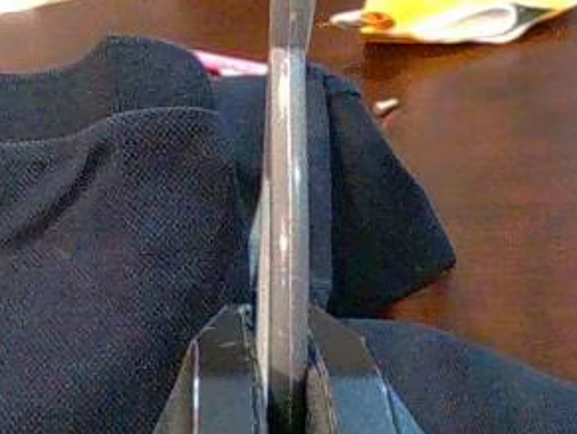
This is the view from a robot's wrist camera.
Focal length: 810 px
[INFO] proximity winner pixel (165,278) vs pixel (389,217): pixel (165,278)
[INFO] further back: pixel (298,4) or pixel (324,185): pixel (324,185)
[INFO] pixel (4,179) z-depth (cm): 16.7
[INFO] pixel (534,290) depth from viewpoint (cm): 27.1
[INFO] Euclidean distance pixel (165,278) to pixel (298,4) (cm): 5.6
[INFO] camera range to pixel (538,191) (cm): 31.1
